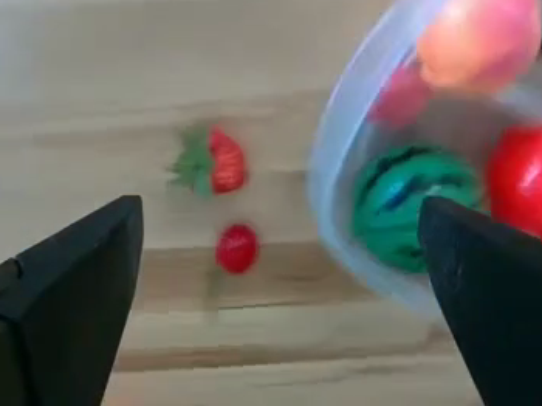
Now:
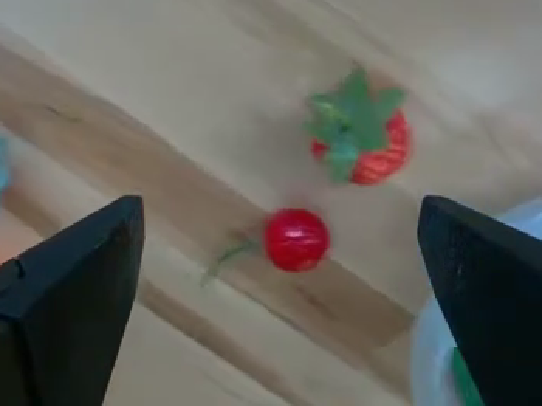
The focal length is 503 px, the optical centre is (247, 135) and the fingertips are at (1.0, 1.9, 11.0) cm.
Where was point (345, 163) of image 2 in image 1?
[207, 185]
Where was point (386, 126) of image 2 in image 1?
[211, 150]
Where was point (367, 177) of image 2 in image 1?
[227, 183]
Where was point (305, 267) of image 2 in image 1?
[254, 260]
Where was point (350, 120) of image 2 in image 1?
[195, 161]
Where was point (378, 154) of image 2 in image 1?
[219, 167]
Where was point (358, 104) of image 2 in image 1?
[193, 149]
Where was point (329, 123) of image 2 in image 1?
[188, 171]
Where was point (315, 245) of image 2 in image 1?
[248, 243]
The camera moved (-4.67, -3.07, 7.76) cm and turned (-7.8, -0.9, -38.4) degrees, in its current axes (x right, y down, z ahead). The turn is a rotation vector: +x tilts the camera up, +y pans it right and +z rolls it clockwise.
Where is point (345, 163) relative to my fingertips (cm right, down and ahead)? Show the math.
Match in image 1: (207, 185)
Lens distortion: small
Without the rotation = (207, 185) rotated by (7.8, 0.9, 38.4) degrees = (214, 88)
Parallax in x = 214 - 345 = -131 px
Pixels from centre = 214 - 247 = -33 px
Depth = (focal length × move right - pixels from centre × move ahead) / parallax = (503 × (-4.67) - (-33) × 7.76) / (-131) = (-2349.01 - (-256.08)) / (-131) = -2092.93 / (-131) = 16.0 cm
Right of the camera = (x - centre x) × depth / focal length = (345 - 247) × 16.0 / 503 = 3.1 cm
Down from the camera = (y - centre y) × depth / focal length = (163 - 135) × 16.0 / 503 = 0.9 cm
From the fingertips = (right, down, depth) - fingertips = (3.1, 0.9, 16.0) - (1.0, 1.9, 11.0) = (2.1, -1.0, 5.0) cm
Between the fingers? no
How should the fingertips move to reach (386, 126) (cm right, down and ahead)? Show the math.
Match in image 1: (211, 150)
Lens distortion: small
Without the rotation = (211, 150) rotated by (7.8, 0.9, 38.4) degrees = (239, 63)
Parallax in x = 239 - 386 = -147 px
Pixels from centre = 239 - 247 = -8 px
Depth = (focal length × move right - pixels from centre × move ahead) / parallax = (503 × (-4.67) - (-8) × 7.76) / (-147) = (-2349.01 - (-62.08)) / (-147) = -2286.93 / (-147) = 15.6 cm
Right of the camera = (x - centre x) × depth / focal length = (386 - 247) × 15.6 / 503 = 4.3 cm
Down from the camera = (y - centre y) × depth / focal length = (126 - 135) × 15.6 / 503 = -0.3 cm
From the fingertips = (right, down, depth) - fingertips = (4.3, -0.3, 15.6) - (1.0, 1.9, 11.0) = (3.3, -2.2, 4.6) cm
Between the fingers? no
